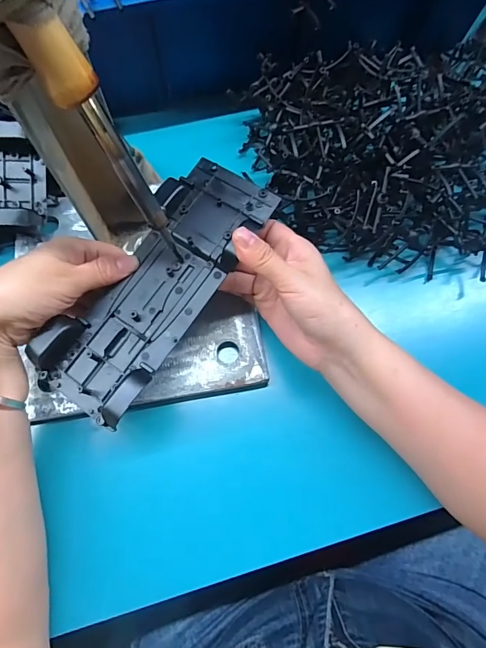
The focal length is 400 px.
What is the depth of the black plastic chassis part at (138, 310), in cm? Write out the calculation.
Endpoints: (232, 172), (65, 398)
Actual span ≈ 19.0 cm
Span in pixels = √((232 − 65)² + (398 − 172)²) = 281 px
Depth = focal length × actual span / span in pixels = 400 × 19.0 / 281 = 27.0 cm
